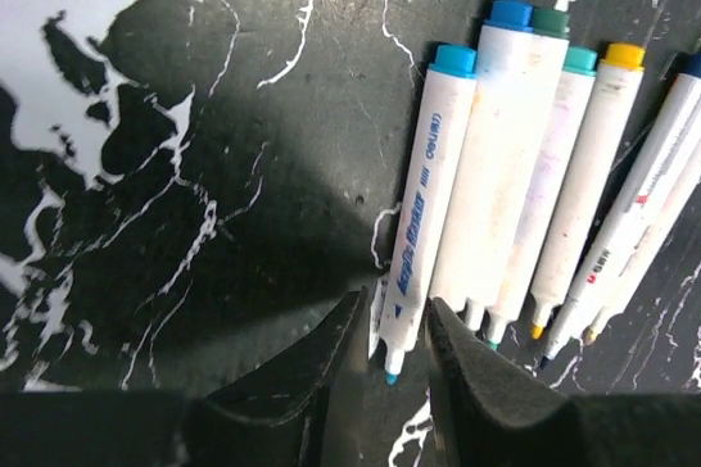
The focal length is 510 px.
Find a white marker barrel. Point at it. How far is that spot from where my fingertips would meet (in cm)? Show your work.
Where the fingertips would meet: at (395, 303), depth: about 14.9 cm
White marker barrel: at (450, 89), depth: about 12.9 cm
Forward = object depth - fingertip depth = 12.9 - 14.9 = -2.0 cm
Right of the fingertips: about 1.4 cm
Down from the fingertips: about -5.7 cm
Total distance = sqrt(forward^2 + right^2 + down^2) = sqrt((-2.0)^2 + 1.4^2 + (-5.7)^2) = 6.2 cm
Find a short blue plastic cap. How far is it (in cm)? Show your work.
Position in the image: (455, 59)
Opposite edges: (435, 56), (474, 64)
Size in pixels = sqrt((474 - 435)^2 + (64 - 56)^2) = 40 px
Real size: about 1.0 cm
Depth = focal length * real size / size in pixels = 510 * 1.0 / 40 = 12.8 cm
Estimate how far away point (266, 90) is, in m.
0.117
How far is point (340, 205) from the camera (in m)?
0.141
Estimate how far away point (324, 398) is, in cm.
8.2
